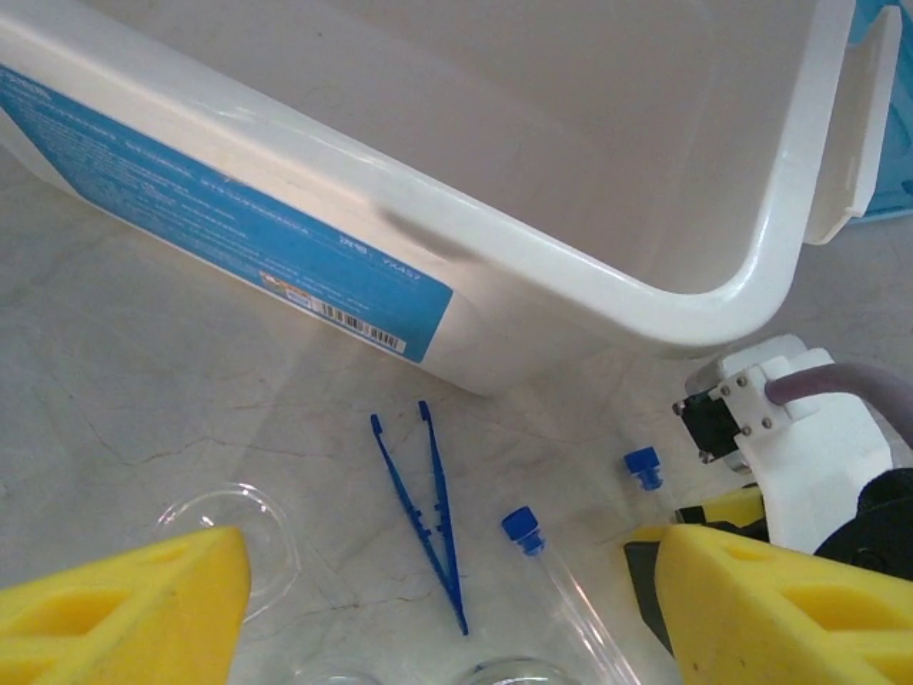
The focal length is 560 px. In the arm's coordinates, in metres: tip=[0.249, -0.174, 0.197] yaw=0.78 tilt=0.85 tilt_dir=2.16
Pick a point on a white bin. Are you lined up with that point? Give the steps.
White bin: pixel (511, 189)
Spot straight below the gripper: (368, 562)
Offset right in the image ~ 0.073 m
Offset up in the image ~ 0.205 m
Image right, in the arm's axes = (cos(yaw), sin(yaw)) = (cos(0.78), sin(0.78)) = (0.711, 0.703)
Image up, in the arm's axes = (-sin(yaw), cos(yaw)) = (-0.703, 0.711)
Move = offset right * image right + offset up * image up = 0.073 * (0.711, 0.703) + 0.205 * (-0.703, 0.711) = (-0.092, 0.197) m
Target = tip + move = (0.249, -0.174) + (-0.092, 0.197) = (0.157, 0.023) m
Length of the move = sqrt((-0.092)**2 + 0.197**2) = 0.217 m
Lined up (within 0.02 m)? 0.217 >= 0.02, so no
